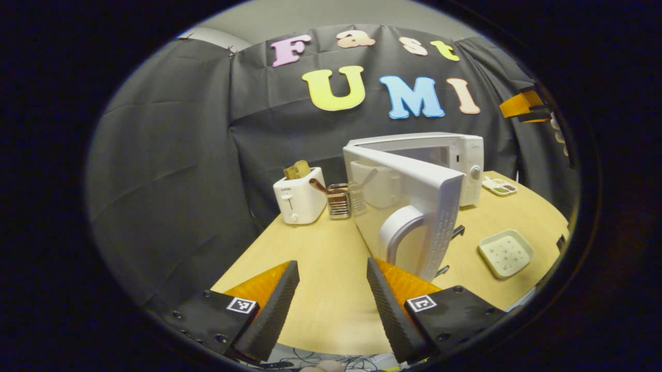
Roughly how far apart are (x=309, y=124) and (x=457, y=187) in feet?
2.745

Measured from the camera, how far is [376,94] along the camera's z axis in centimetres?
75.4

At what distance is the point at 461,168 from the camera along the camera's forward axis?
398mm

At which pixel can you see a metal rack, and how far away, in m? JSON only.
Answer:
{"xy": [339, 200], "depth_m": 0.558}

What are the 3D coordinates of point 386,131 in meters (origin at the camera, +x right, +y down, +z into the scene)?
(0.295, -0.350, 0.809)

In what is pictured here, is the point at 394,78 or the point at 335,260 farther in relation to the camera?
the point at 394,78

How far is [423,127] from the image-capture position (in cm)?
78.3

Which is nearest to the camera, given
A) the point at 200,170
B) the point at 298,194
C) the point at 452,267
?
the point at 452,267

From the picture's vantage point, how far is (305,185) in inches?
21.11

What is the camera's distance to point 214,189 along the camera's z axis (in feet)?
2.236

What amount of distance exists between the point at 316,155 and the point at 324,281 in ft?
2.278

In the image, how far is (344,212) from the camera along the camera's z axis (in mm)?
577

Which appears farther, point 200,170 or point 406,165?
point 200,170

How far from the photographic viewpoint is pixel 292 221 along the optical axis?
1.913 feet

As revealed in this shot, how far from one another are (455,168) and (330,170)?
610mm

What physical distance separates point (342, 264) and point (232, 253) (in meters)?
0.722

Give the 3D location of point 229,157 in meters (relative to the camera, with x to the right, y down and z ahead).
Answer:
(-0.557, -0.191, 0.767)

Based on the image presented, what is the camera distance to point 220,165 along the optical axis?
0.713 m

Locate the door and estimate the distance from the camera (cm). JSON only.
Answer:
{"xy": [414, 206], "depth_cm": 13.9}
